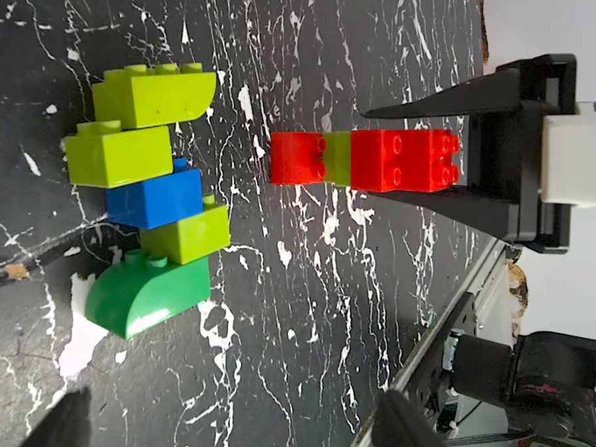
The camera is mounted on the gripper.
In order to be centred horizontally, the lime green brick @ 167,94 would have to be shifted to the right.
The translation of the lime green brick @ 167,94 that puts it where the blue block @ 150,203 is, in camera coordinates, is 1 centimeter left, 4 centimeters down and 0 centimeters back.
